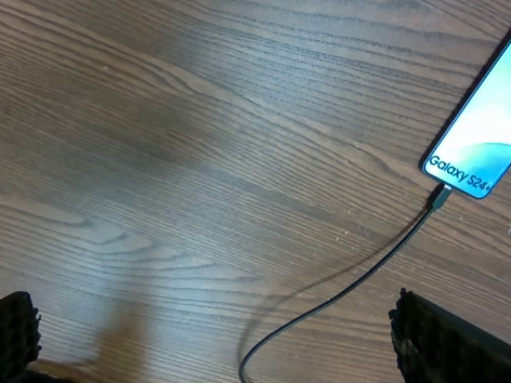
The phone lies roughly 35.1 cm from the fingertips.
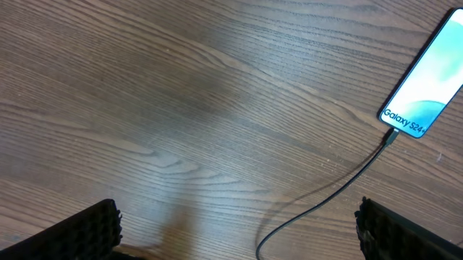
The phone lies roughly 35.2 cm from the fingertips.
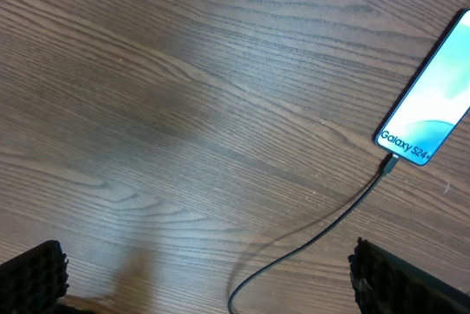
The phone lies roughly 35.5 cm from the fingertips.
